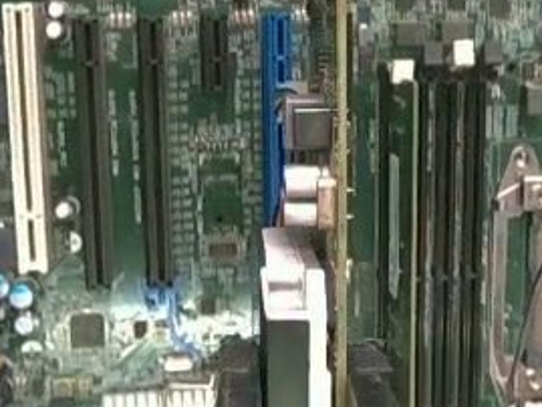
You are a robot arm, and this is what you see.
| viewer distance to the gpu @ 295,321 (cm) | 13.5 |
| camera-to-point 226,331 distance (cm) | 28.4 |
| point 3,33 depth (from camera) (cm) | 25.1 |
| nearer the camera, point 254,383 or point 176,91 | point 254,383 |
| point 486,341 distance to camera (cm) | 29.7 |
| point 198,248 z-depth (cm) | 27.6 |
